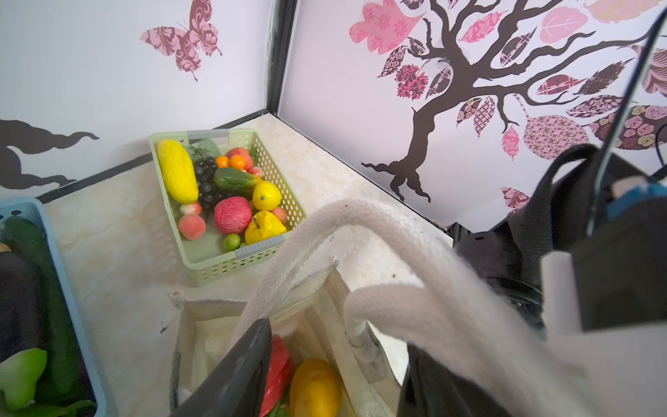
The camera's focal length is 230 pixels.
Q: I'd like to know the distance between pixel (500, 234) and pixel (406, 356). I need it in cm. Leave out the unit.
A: 35.0
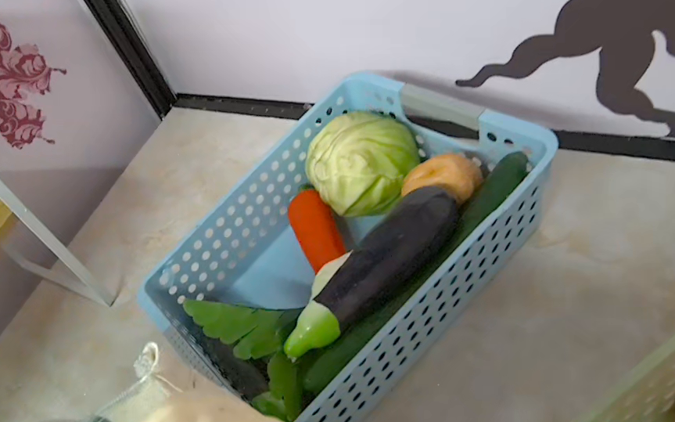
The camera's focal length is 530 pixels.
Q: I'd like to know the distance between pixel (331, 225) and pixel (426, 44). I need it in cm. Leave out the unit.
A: 19.8
